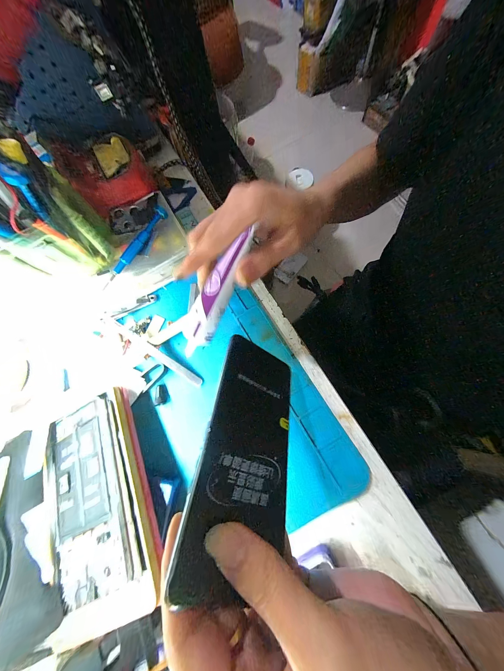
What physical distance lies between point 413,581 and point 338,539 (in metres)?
0.06

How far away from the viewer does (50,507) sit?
0.20 meters

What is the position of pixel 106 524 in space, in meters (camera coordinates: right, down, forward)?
(-0.124, 0.160, 0.188)

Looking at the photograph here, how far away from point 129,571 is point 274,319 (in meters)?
0.25

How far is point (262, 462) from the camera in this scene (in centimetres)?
15.6

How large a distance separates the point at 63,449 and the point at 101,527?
0.09m

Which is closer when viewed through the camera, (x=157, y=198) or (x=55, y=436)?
(x=55, y=436)

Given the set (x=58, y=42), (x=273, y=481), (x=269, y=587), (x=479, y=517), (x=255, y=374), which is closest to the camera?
(x=269, y=587)

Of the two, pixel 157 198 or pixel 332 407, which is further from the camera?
pixel 157 198

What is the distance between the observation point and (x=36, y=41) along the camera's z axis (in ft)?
0.68

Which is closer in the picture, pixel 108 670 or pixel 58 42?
pixel 108 670

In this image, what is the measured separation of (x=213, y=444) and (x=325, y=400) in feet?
0.42

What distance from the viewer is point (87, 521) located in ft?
0.63

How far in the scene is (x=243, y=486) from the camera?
14.0cm

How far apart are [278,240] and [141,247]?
17.0 centimetres

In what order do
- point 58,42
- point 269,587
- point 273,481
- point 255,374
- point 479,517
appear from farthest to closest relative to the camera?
point 479,517
point 58,42
point 255,374
point 273,481
point 269,587

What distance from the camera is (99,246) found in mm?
242

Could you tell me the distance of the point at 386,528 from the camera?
19.0cm

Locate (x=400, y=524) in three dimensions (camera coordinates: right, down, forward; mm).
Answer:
(128, 163, 190)

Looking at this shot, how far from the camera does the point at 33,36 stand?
0.20 meters

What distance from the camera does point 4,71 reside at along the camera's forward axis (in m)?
0.22

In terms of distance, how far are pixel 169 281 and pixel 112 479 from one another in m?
0.21

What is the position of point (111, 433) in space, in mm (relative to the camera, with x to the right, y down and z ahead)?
(-139, 97, 218)
